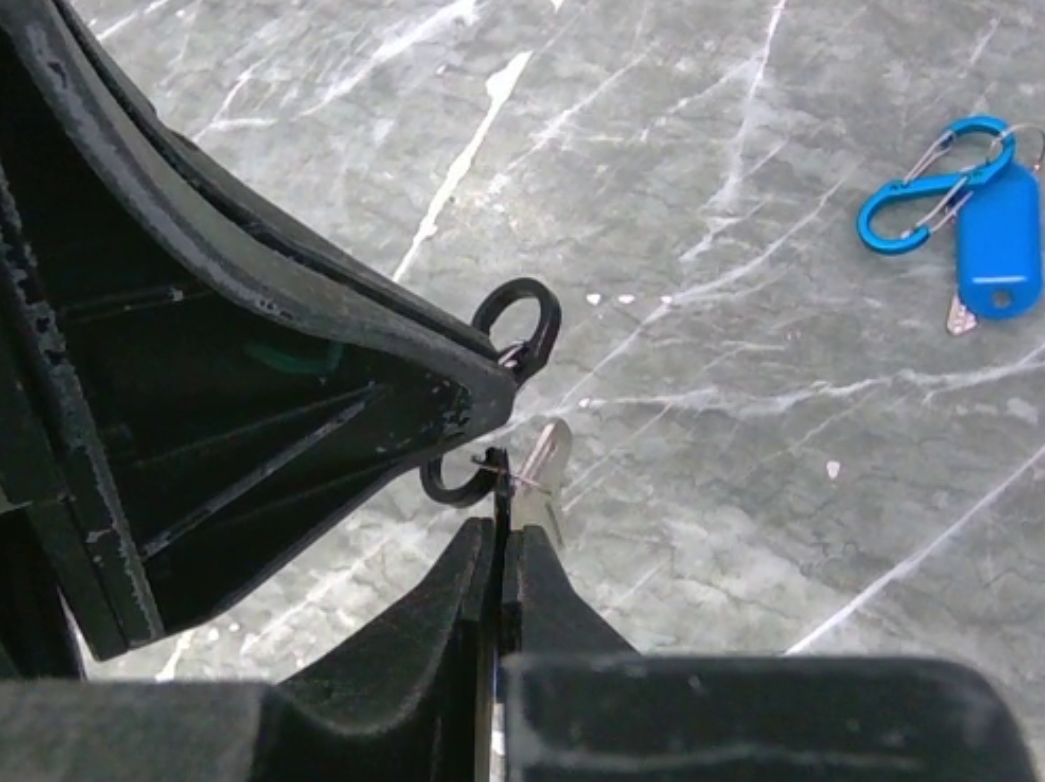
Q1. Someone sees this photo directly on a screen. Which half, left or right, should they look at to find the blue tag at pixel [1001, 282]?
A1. right

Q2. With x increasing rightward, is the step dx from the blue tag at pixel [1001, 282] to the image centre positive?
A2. no

